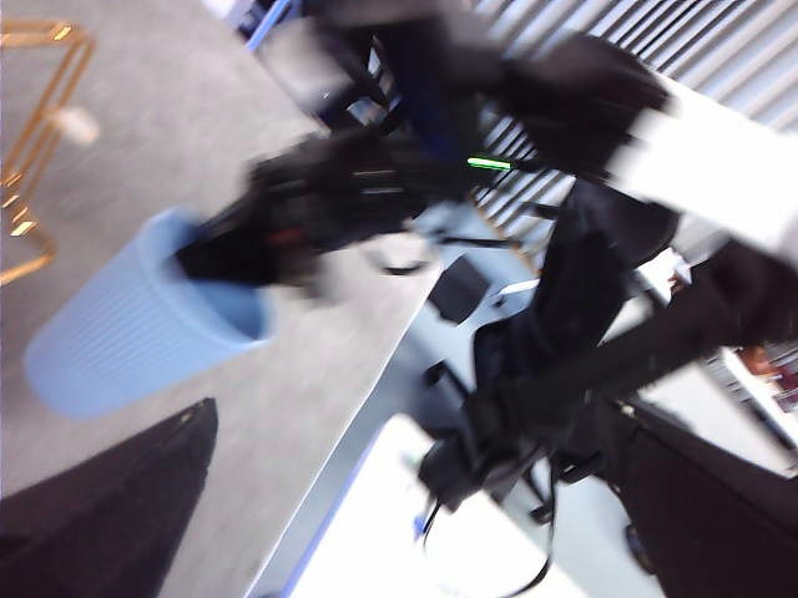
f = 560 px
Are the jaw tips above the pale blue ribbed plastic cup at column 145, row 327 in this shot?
No
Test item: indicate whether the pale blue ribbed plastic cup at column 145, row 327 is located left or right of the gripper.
Left
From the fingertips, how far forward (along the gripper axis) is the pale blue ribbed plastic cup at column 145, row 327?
147mm
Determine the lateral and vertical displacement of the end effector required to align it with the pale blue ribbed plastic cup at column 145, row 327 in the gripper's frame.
Left 132mm; down 41mm
